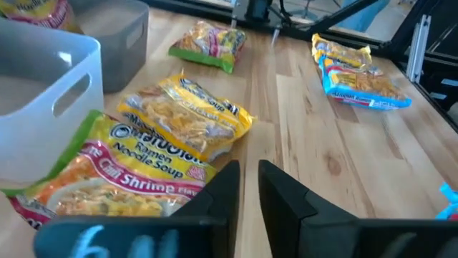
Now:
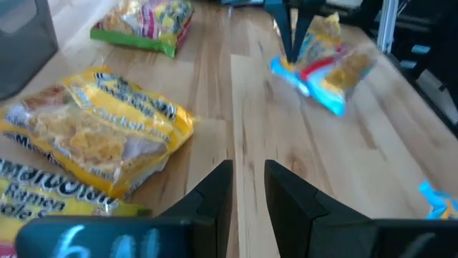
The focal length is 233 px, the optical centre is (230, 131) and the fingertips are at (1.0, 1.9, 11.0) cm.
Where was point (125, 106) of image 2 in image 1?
[203, 102]
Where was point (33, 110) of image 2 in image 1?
[144, 98]
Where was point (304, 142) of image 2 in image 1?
[338, 147]
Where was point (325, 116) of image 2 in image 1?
[358, 128]
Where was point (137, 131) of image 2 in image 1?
[213, 120]
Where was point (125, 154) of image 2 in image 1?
[207, 134]
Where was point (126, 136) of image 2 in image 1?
[206, 122]
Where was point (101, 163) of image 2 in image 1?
[191, 138]
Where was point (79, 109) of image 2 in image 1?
[173, 100]
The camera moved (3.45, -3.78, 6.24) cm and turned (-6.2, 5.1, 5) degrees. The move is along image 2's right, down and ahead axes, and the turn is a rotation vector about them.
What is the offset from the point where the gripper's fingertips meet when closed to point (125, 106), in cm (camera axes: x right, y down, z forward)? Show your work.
Match in image 1: (203, 102)
Lens distortion: small
Without the rotation = (203, 102) rotated by (6.2, -5.1, -5) degrees = (177, 79)
Parallax in x = 177 - 125 = 52 px
Pixels from centre = 177 - 230 = -53 px
Depth = (focal length * move right - pixels from centre * move ahead) / parallax = (233 * 3.45 - (-53) * 6.24) / 52 = (803.85 - (-330.72)) / 52 = 1134.57 / 52 = 21.8 cm
Right of the camera = (x - centre x) * depth / focal length = (125 - 230) * 21.8 / 233 = -9.8 cm
Down from the camera = (y - centre y) * depth / focal length = (106 - 131) * 21.8 / 233 = -2.3 cm
Offset = (right, down, depth) - fingertips = (-9.8, -2.3, 21.8) - (1.0, 1.9, 11.0) = (-10.8, -4.2, 10.8) cm
Between the fingers? no
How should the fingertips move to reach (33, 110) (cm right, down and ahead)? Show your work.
Match in image 1: (144, 98)
Lens distortion: small
Without the rotation = (144, 98) rotated by (6.2, -5.1, -5) degrees = (114, 79)
Parallax in x = 114 - 33 = 81 px
Pixels from centre = 114 - 230 = -116 px
Depth = (focal length * move right - pixels from centre * move ahead) / parallax = (233 * 3.45 - (-116) * 6.24) / 81 = (803.85 - (-723.84)) / 81 = 1527.69 / 81 = 18.9 cm
Right of the camera: about -16.2 cm
Down from the camera: about -1.7 cm
Offset = (right, down, depth) - fingertips = (-16.2, -1.7, 18.9) - (1.0, 1.9, 11.0) = (-17.2, -3.6, 7.9) cm
Between the fingers? no
